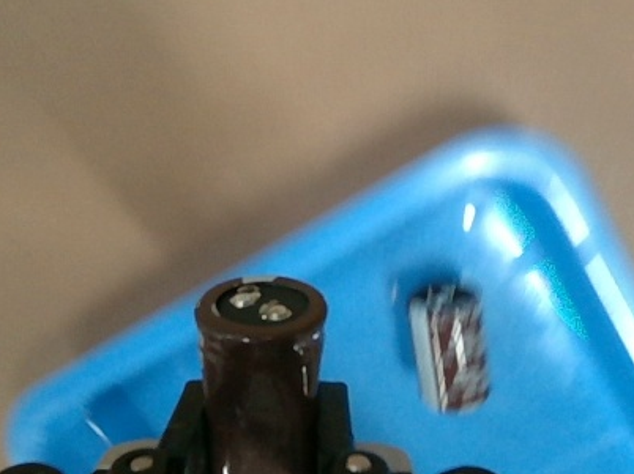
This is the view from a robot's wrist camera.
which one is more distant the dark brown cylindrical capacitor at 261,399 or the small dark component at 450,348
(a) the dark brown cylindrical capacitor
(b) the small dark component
(b)
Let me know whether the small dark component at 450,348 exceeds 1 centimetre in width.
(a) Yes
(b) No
(a)
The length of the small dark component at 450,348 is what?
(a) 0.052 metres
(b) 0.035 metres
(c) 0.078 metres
(a)
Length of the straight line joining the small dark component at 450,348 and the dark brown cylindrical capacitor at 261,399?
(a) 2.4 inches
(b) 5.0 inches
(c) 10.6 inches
(b)
